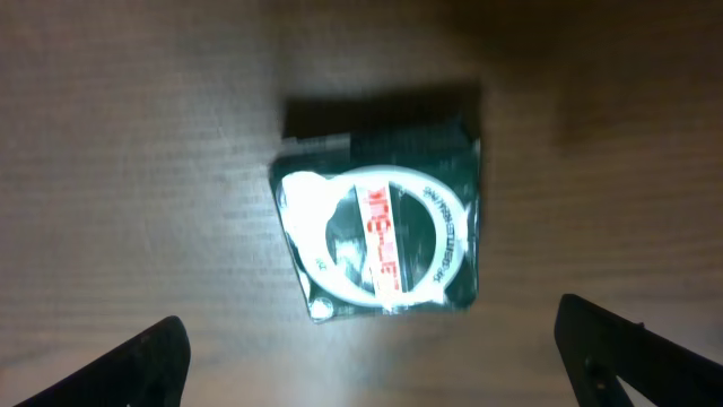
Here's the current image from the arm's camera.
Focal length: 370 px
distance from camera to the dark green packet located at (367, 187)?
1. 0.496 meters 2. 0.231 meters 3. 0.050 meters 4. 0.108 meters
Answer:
4.
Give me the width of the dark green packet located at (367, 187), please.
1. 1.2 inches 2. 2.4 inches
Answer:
2.
